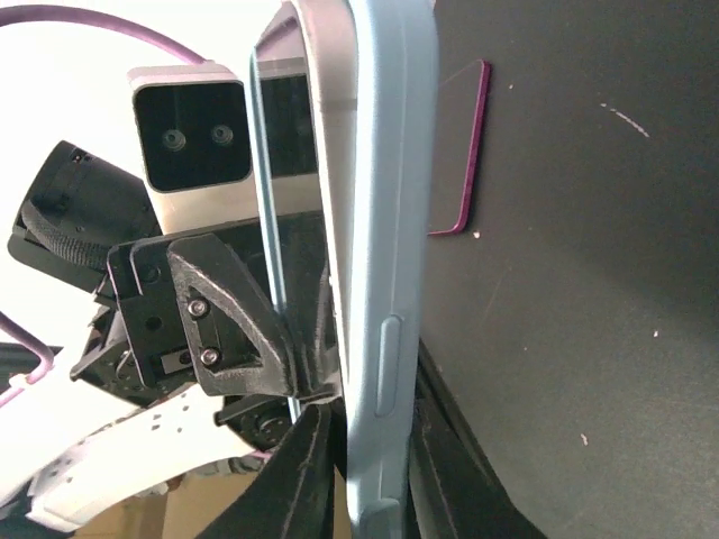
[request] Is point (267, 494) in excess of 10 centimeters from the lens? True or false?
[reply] False
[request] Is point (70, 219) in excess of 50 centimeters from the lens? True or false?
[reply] False
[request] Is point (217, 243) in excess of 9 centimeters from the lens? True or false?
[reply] True
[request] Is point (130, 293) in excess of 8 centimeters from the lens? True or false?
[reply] True
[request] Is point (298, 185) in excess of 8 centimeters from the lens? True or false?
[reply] True
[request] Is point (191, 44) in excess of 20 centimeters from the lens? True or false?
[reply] True
